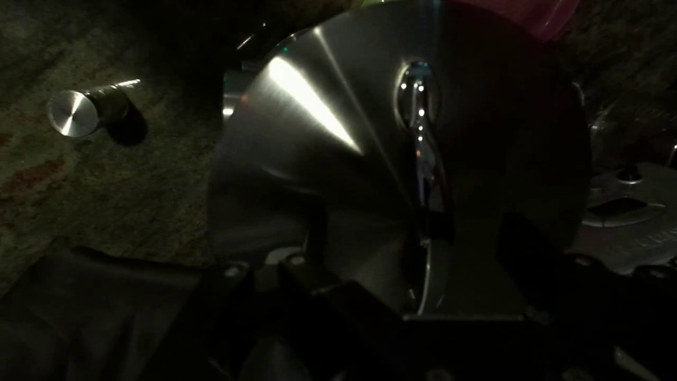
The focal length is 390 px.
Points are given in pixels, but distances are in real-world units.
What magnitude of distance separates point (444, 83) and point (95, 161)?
0.47 meters

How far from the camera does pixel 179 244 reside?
527mm

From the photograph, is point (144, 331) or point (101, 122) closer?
point (101, 122)

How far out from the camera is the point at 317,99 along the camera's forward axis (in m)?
0.15

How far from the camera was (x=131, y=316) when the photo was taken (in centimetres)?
50.3

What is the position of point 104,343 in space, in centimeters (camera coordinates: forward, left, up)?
(50.2, 30.6, -19.6)

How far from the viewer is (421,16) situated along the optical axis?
0.486 feet

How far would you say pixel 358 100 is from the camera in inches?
5.90

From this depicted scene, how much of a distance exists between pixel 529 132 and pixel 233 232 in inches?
5.22

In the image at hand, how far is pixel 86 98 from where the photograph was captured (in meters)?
0.37

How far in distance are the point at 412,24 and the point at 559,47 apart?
0.48 metres

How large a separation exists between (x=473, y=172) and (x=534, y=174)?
0.104ft

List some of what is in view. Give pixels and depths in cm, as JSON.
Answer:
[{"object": "metal cylinder", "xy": [74, 113], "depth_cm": 36.7}]

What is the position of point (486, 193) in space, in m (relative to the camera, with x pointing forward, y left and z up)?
(0.168, -0.063, -0.001)

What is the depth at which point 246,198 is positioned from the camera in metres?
0.16

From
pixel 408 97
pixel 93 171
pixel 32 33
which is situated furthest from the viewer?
pixel 93 171

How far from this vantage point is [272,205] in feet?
0.52

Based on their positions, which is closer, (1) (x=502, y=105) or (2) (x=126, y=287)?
(1) (x=502, y=105)
